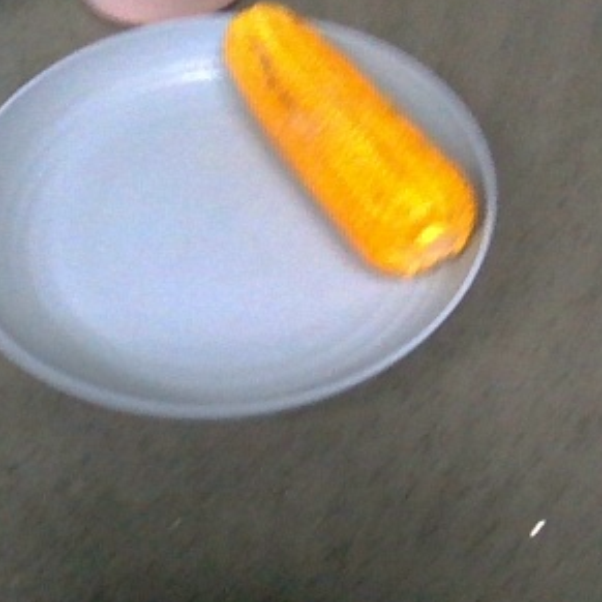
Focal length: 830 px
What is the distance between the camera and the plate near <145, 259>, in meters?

Roughly 0.351 meters from the viewpoint.

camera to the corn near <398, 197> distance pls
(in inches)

12.2 inches from the camera.

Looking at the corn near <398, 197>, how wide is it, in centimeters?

4.7 centimeters, roughly.

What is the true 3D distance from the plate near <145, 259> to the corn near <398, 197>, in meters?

The distance is about 0.110 meters.

